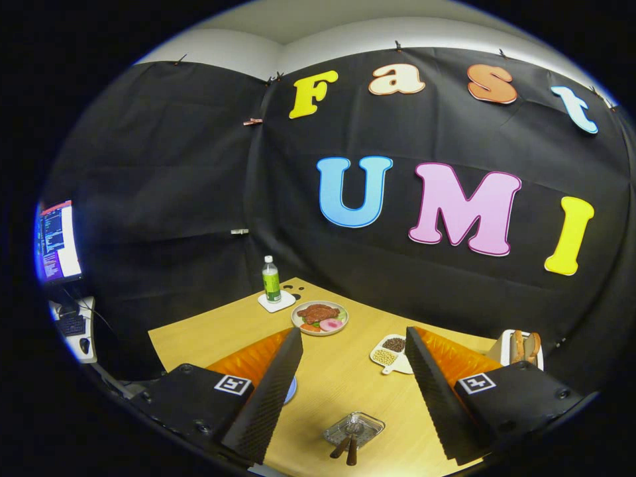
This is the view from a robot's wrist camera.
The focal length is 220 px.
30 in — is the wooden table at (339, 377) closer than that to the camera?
yes

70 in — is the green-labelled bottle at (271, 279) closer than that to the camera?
yes

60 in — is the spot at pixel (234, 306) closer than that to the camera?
yes

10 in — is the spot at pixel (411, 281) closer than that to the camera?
no

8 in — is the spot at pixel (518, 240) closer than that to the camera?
no

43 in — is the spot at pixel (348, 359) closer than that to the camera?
yes

